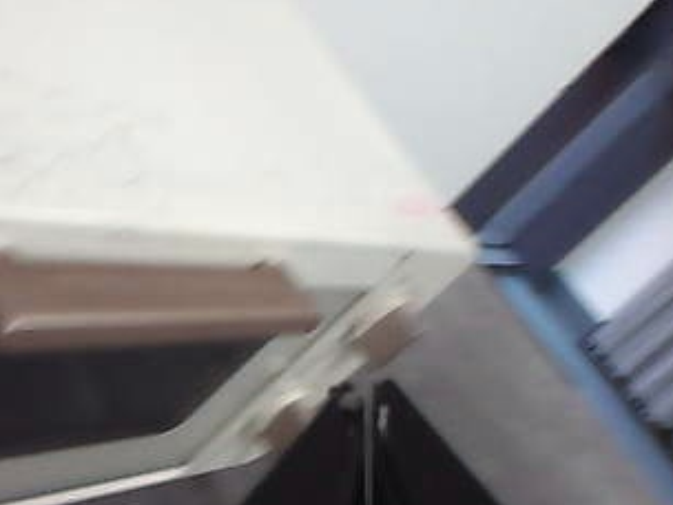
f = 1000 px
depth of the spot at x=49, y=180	0.278 meters
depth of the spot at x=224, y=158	0.362 meters
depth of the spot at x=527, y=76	1.554 meters
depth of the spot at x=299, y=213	0.373 meters
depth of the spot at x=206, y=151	0.355 meters
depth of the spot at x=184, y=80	0.383 meters
